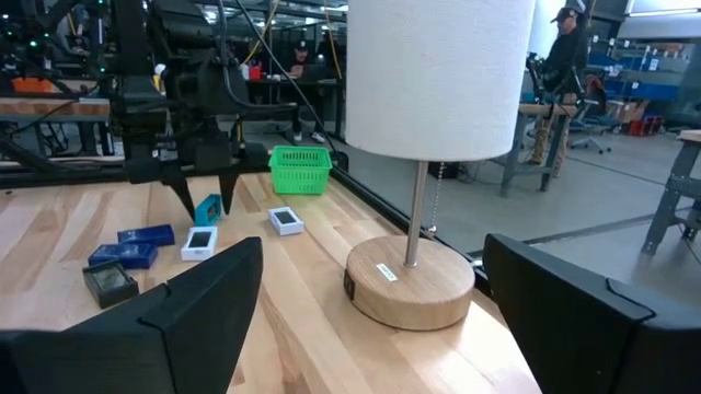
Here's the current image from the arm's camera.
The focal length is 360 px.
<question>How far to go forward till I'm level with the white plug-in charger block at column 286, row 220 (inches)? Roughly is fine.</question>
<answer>15</answer>
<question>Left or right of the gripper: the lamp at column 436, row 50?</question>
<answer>right</answer>
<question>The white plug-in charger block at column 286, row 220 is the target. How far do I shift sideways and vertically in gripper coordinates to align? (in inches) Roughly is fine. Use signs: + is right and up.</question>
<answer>(-4, -6)</answer>
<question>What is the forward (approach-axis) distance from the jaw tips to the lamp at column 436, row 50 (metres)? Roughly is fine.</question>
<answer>0.18</answer>
